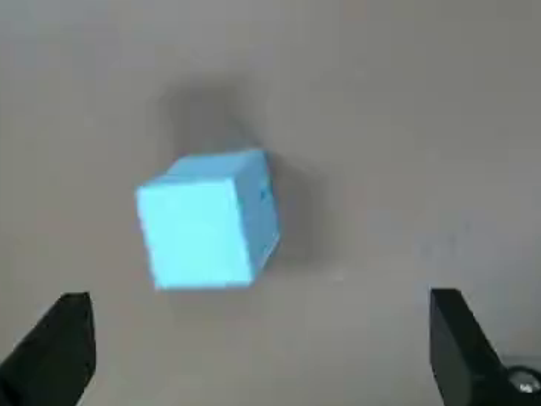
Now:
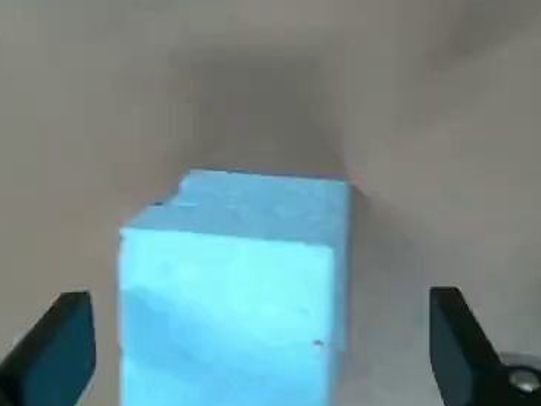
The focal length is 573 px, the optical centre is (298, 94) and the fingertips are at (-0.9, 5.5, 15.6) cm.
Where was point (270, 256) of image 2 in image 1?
[208, 188]
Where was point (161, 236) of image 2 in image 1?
[157, 190]
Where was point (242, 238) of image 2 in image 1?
[195, 183]
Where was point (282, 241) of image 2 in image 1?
[212, 180]
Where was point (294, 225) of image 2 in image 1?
[221, 171]
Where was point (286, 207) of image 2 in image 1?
[223, 166]
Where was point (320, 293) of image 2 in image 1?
[234, 201]
